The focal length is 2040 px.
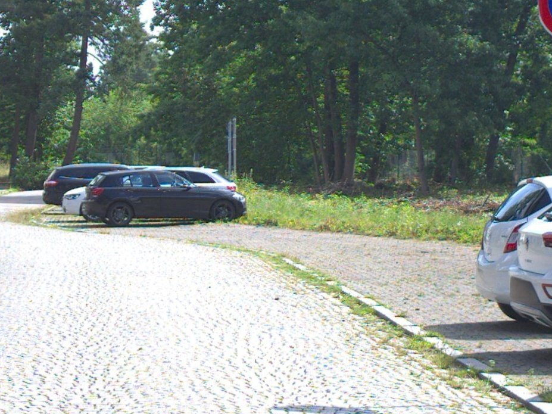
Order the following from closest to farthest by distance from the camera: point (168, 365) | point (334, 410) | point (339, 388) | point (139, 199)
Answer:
point (334, 410) < point (339, 388) < point (168, 365) < point (139, 199)

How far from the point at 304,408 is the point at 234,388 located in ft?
3.47

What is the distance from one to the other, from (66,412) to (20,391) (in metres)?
1.23

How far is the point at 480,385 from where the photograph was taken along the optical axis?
1536cm

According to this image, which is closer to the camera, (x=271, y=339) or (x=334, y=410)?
(x=334, y=410)

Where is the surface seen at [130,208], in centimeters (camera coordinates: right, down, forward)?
(-372, 4, 5219)

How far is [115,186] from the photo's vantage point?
5227 centimetres

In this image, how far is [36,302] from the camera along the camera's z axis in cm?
2169

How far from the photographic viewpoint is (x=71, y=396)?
43.4 ft

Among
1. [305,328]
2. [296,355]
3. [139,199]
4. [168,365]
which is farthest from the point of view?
[139,199]

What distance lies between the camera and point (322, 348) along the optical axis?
1739 cm

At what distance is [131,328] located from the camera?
1867 centimetres

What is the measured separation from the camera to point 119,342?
56.6ft

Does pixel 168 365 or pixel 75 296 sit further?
pixel 75 296

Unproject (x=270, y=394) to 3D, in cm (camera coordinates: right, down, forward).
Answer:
(-4, 127, 1401)

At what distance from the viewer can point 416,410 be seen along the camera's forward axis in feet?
43.2

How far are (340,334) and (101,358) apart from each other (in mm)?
3810

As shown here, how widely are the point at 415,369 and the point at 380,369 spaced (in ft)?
1.49

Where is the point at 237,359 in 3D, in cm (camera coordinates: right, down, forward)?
(-30, 119, 1606)

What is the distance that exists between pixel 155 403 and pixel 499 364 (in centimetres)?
448

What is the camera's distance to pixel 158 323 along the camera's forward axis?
1944 centimetres

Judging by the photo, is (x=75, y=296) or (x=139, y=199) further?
(x=139, y=199)

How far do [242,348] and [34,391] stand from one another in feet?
12.5
